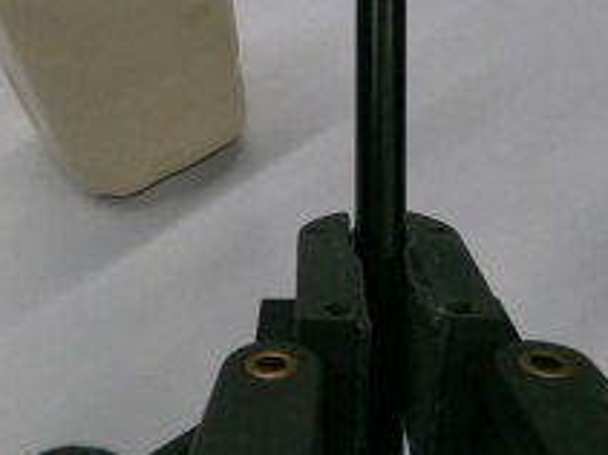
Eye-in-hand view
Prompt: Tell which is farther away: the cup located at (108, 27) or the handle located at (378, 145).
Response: It's the cup.

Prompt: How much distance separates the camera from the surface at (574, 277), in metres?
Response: The surface at (574, 277) sits about 0.225 m away.

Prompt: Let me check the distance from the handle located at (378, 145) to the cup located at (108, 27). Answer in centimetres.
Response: Straight line: 15.4 cm.

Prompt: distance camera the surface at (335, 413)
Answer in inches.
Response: Somewhere near 2.9 in.

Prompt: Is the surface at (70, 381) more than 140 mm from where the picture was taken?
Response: Yep

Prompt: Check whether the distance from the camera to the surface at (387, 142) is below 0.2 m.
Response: Yep

